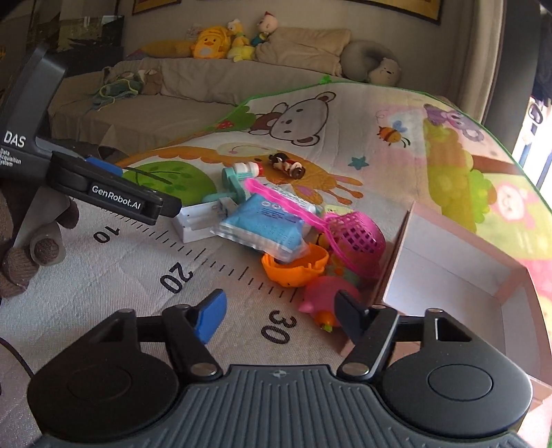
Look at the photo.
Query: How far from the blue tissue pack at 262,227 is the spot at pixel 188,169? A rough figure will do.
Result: 23 cm
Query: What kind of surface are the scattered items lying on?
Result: A colorful printed mat
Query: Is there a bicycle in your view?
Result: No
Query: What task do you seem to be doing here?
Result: Tidying scattered items into a box
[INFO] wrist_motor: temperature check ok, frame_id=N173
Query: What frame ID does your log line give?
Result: N173
